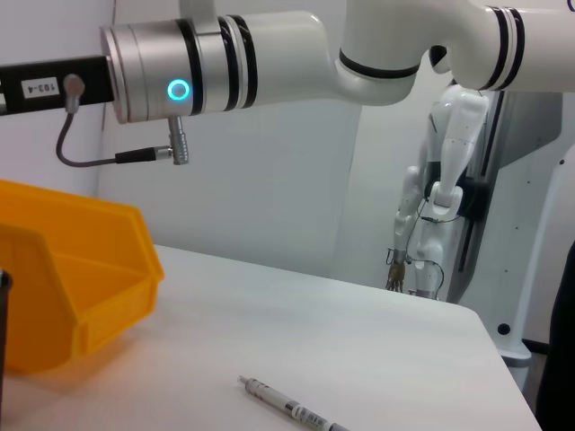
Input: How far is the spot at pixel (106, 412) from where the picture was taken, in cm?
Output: I'd say 39.6 cm.
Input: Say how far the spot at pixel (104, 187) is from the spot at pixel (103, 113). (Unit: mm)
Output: Roughly 115 mm in a straight line.
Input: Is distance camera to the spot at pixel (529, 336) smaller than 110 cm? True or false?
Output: False
